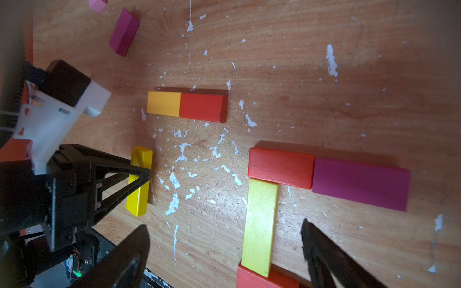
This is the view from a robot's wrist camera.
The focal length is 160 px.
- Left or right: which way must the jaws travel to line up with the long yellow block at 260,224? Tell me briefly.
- Right!
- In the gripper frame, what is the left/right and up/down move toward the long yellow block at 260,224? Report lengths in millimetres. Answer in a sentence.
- It's 34 millimetres to the right and 56 millimetres down in the gripper's frame.
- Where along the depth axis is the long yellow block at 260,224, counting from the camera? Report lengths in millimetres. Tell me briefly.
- About 163 millimetres from the camera.
